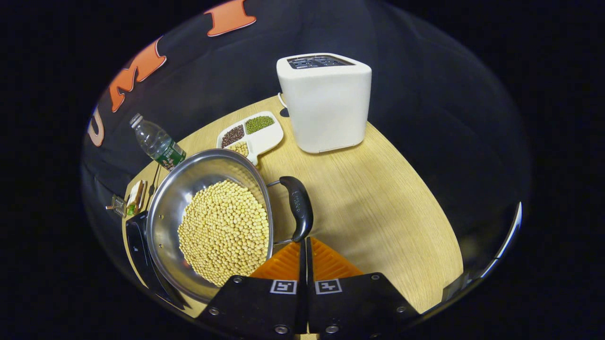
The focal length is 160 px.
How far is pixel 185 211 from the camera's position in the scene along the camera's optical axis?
23.1 centimetres

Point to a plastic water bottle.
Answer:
(157,141)

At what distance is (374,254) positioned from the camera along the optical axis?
5.81 inches

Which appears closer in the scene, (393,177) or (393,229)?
(393,229)

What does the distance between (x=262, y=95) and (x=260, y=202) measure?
458mm

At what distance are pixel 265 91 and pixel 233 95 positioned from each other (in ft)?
0.39

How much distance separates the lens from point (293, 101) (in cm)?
16.5

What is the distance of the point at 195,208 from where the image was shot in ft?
0.76

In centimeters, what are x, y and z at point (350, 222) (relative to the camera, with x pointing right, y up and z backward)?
(6.1, -7.1, -17.9)

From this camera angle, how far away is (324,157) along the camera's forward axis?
246mm

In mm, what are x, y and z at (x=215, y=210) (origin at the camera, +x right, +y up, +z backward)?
(-150, -71, -222)

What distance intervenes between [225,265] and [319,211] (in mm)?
170

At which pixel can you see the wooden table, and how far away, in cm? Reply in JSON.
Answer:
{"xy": [378, 208], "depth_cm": 18.1}

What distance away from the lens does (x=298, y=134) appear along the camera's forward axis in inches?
8.59

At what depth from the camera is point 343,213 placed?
0.618 ft

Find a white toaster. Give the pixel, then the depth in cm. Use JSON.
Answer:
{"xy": [326, 101], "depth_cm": 16.2}

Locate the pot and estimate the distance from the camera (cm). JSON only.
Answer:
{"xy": [208, 222], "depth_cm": 21.1}

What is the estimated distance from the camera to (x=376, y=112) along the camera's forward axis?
25.07 inches

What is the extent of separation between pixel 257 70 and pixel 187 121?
33.9 centimetres

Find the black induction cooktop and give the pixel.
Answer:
(137, 250)

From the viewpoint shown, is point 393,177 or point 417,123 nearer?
point 393,177

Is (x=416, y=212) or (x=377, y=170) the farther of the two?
(x=377, y=170)
